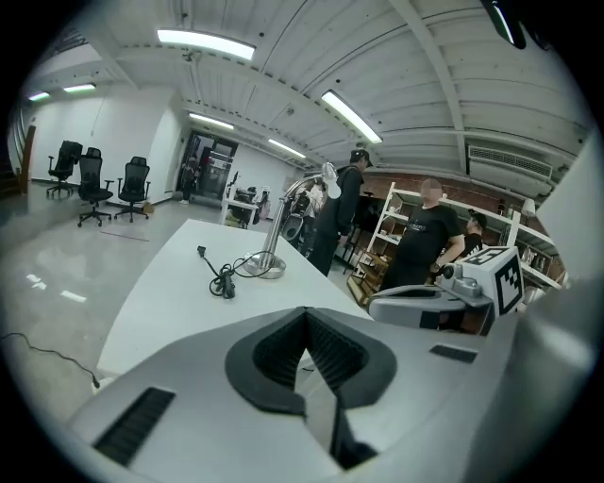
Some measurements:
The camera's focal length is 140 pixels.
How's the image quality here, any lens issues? It has strong fisheye distortion with dark corners, and the view is a bit soft.
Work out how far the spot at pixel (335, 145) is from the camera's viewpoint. 3.14 m
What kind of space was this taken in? It looks like an indoor workshop or office with a glossy floor, shelving and rolling chairs.
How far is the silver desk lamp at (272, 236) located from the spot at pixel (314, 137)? 3.77 m
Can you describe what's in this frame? A gripper's dark jaws point toward a white table holding a metal lamp and a black power cord, with several people standing in the background.
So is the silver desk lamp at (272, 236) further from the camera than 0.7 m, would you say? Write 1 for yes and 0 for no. 0
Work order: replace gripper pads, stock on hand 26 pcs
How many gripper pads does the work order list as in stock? 26 pcs
